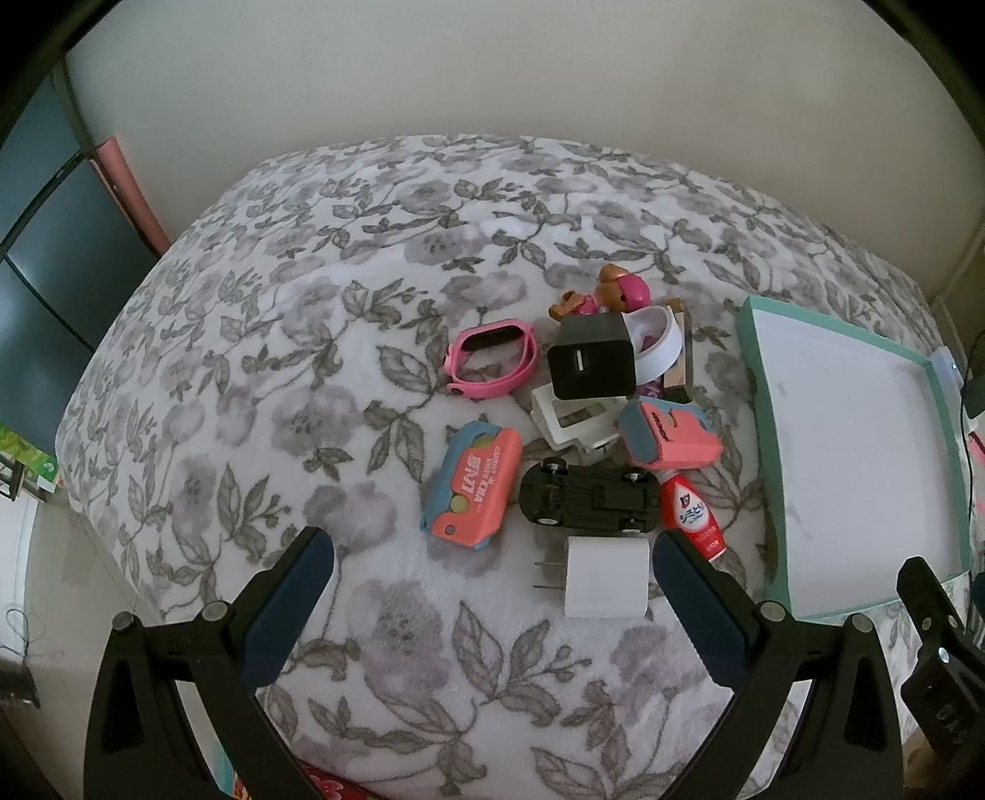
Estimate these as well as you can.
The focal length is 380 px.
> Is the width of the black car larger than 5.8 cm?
No
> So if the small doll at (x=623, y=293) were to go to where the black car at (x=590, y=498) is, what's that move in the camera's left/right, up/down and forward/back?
Left by 3.9 cm; down by 12.9 cm; back by 4.6 cm
